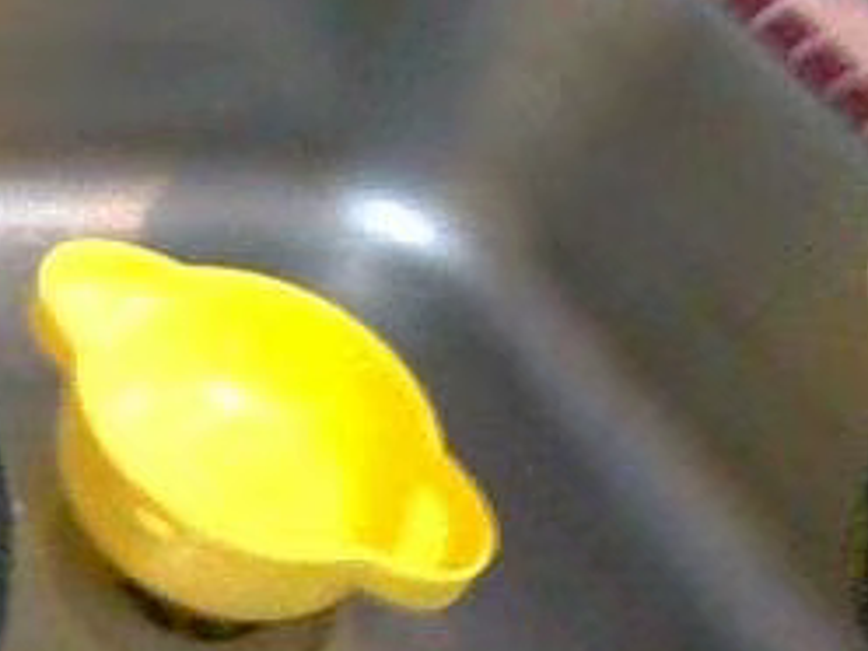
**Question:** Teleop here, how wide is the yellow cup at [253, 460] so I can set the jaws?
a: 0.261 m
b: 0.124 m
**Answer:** b

